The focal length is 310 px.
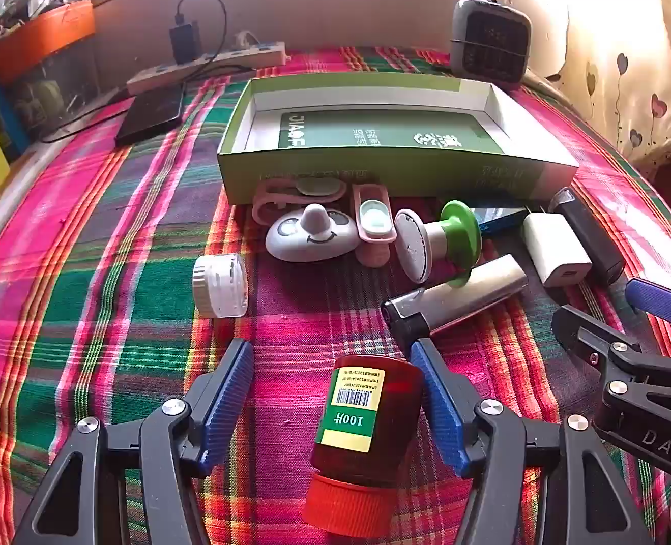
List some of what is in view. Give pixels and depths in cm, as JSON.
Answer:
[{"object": "red ribbed cap", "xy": [351, 506], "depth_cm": 6.8}, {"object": "white round cap", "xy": [222, 285], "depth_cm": 11.8}, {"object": "pink-and-green plaid cloth", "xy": [92, 326], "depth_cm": 12.8}, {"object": "shallow green cardboard box", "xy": [382, 169], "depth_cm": 16.4}, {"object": "silver metal lighter", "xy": [458, 301], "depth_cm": 13.0}, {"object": "white square charger", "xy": [555, 250], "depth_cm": 13.7}]

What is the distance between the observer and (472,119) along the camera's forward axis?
259 millimetres

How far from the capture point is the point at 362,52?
0.432 m

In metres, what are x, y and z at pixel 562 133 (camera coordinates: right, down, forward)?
(0.279, -0.168, 0.281)

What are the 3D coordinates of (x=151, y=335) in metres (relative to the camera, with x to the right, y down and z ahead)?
(-0.086, 0.030, 0.127)

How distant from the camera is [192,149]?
22.4 cm

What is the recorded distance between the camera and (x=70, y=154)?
0.250 metres

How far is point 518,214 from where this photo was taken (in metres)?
0.161

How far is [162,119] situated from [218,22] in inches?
12.44

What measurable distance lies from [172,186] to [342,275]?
0.142 meters

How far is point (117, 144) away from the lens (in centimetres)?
24.0

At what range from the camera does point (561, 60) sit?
39.6 centimetres

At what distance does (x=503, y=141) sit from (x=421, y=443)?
10.21 inches

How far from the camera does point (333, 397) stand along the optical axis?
0.286 ft

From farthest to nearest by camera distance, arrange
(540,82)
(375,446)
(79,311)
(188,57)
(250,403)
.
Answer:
(540,82) > (188,57) > (79,311) > (250,403) > (375,446)

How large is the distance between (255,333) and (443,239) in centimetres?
9.2

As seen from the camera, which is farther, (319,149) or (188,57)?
(188,57)

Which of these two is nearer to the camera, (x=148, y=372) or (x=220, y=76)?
(x=148, y=372)
